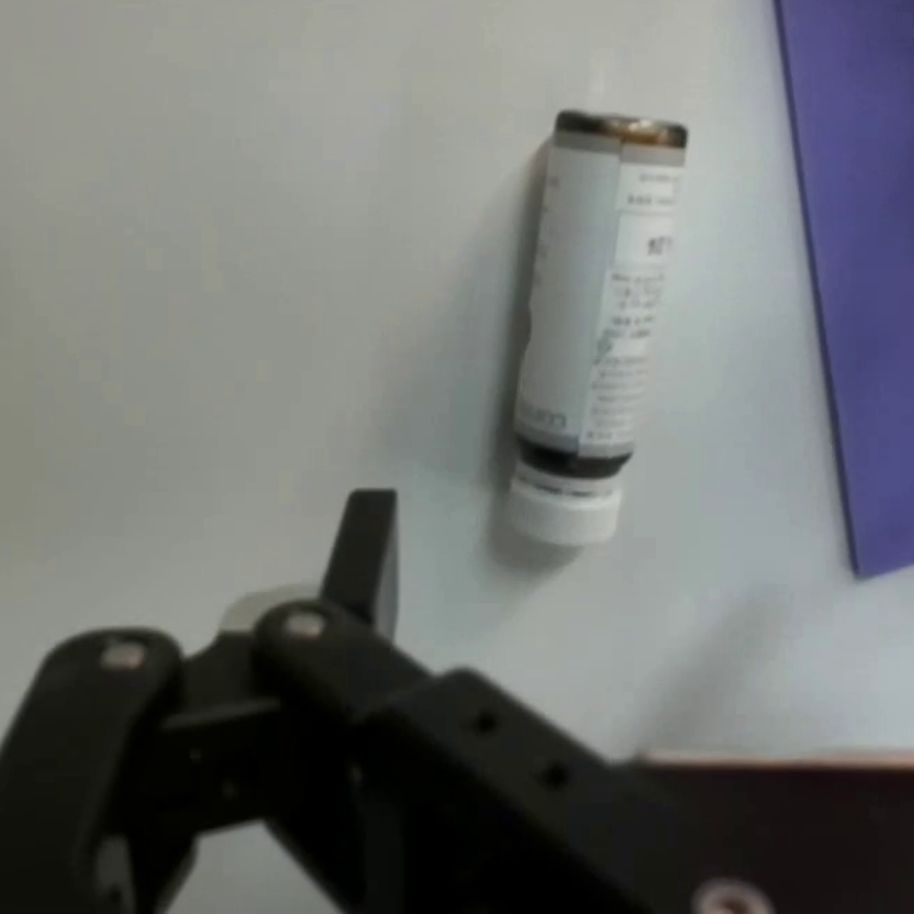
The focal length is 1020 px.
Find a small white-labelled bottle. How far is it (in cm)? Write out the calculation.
Pixel: (601, 296)
Edge pixels: (563, 545), (620, 115)
Size in the image = √((620 - 563)² + (545 - 115)²) = 434 px
Real size ≈ 7.9 cm
Distance = focal length × real size / size in the image = 1020 × 7.9 / 434 = 18.6 cm
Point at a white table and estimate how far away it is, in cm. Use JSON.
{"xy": [6, 330], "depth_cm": 18.8}
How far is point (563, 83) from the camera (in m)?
0.19
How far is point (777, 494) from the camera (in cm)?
21.8
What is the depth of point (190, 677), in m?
0.11
